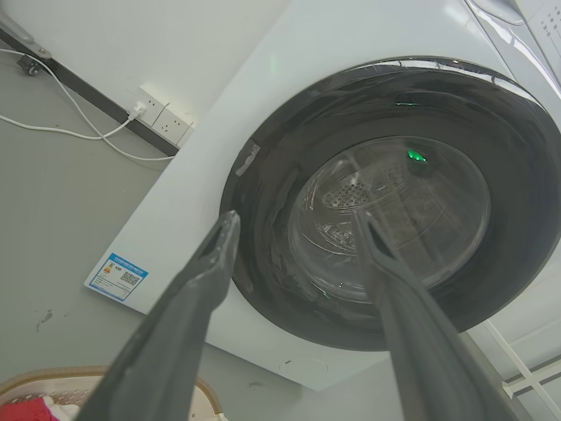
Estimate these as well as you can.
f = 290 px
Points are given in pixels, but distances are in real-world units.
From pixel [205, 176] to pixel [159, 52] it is 71 cm.
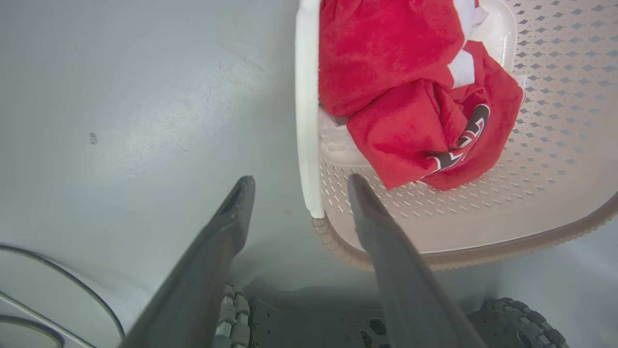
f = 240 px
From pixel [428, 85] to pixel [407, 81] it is 2 cm.
